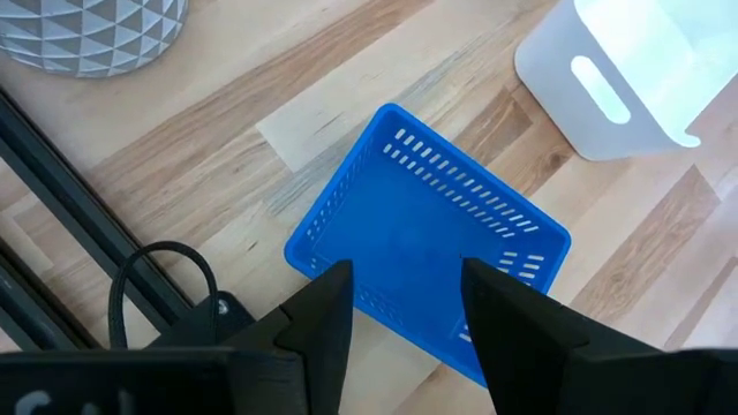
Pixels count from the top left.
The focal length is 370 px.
Is my end effector aligned on the blue basket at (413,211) inside 2 centimetres? (yes/no)
No
How far to go forward till I'm level with the blue basket? Reply in plain English.
16.7 centimetres.
